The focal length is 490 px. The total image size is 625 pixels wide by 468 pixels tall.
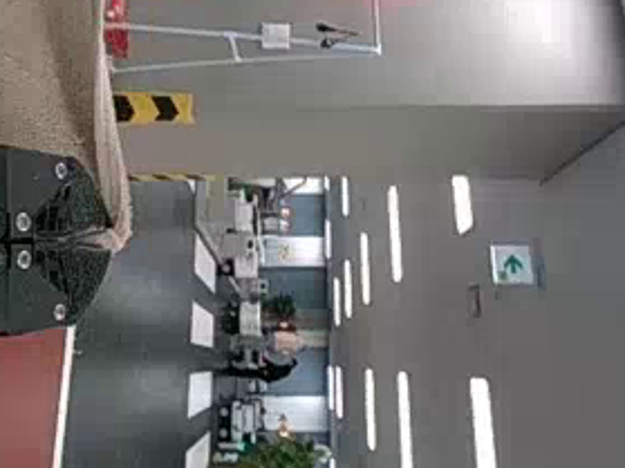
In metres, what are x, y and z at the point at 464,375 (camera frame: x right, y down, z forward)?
(1.236, 1.159, 4.089)

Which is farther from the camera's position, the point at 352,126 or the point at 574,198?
the point at 574,198

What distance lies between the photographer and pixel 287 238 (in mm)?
13381

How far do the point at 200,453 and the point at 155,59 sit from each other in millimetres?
6200

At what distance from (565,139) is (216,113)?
64.67 inches

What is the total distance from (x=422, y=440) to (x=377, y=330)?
2462 millimetres

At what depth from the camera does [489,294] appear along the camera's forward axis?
363.0 cm

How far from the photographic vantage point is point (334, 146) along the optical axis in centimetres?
242.1

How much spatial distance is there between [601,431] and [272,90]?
2.193m

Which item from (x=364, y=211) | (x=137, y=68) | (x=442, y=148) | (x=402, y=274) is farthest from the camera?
(x=364, y=211)

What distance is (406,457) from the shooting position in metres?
5.800

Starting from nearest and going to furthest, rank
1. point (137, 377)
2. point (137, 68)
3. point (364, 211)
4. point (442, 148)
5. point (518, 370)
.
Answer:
point (137, 68) → point (442, 148) → point (518, 370) → point (137, 377) → point (364, 211)

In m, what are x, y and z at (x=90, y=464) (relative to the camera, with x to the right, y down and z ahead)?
(-1.421, 1.478, 2.971)

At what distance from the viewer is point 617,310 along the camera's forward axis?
228.4 cm

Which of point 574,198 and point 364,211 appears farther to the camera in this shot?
point 364,211

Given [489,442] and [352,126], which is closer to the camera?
[352,126]

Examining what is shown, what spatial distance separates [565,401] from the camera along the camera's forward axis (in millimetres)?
2674

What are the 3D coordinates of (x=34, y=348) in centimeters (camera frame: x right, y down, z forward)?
(-137.9, 56.7, 228.7)

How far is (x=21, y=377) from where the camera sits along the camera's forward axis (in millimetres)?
2167

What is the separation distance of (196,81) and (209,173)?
2.308 feet

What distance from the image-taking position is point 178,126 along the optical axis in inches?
84.88

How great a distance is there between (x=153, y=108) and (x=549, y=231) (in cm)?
222.4

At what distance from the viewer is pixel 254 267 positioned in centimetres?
931.4
